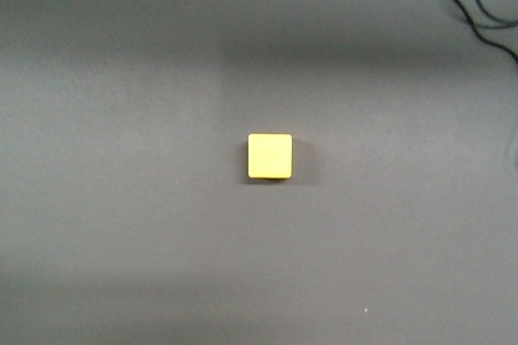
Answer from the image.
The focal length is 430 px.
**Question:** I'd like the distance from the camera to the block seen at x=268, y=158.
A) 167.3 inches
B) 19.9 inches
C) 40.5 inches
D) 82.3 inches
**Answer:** B

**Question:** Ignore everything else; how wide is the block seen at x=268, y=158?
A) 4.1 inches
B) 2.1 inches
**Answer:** B

